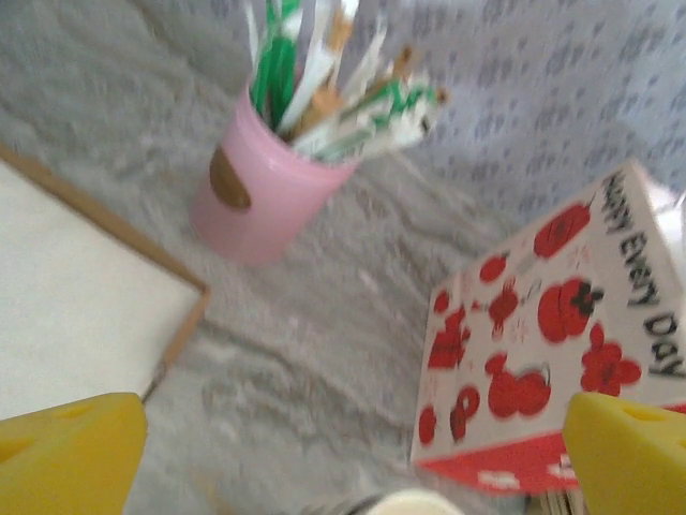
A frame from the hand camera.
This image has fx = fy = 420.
[request] Swiping the pink cup away from the gripper: right or left, from the camera's view?
[reply] Left.
[request] Pushing it toward the image centre, which direction does the red-and-white paper bag at <570, 310> go: left or right?
[reply] Left.
